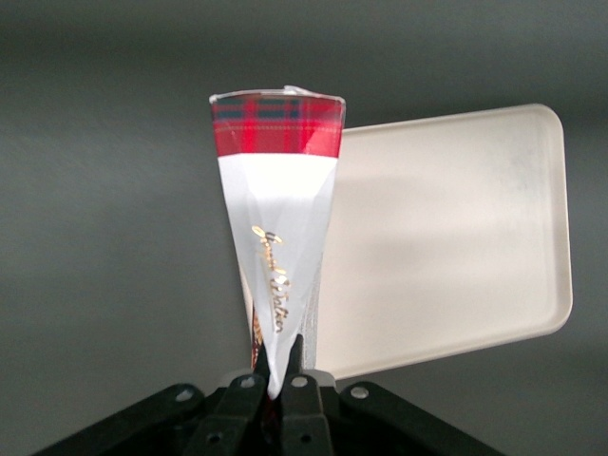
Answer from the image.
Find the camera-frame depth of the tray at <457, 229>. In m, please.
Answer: 0.42 m
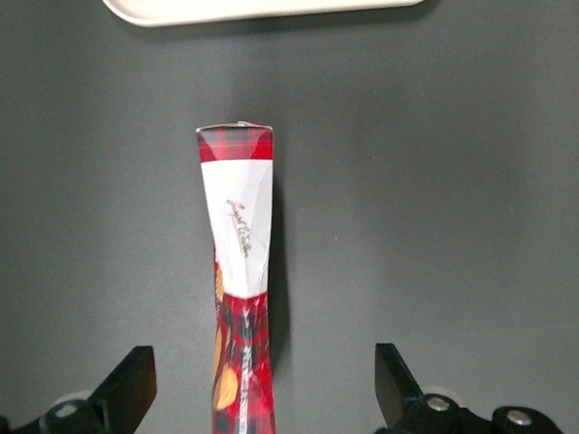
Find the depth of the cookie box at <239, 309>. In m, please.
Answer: 0.20 m
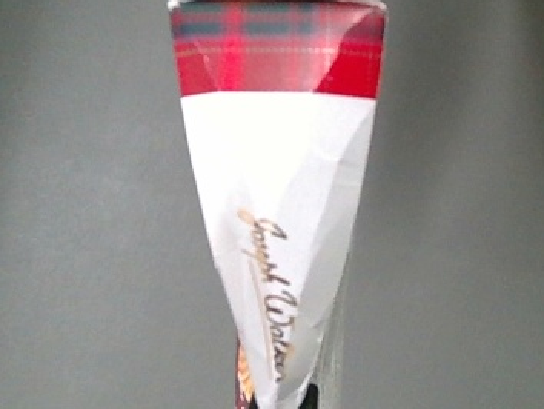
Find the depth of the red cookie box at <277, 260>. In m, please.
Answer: 0.12 m
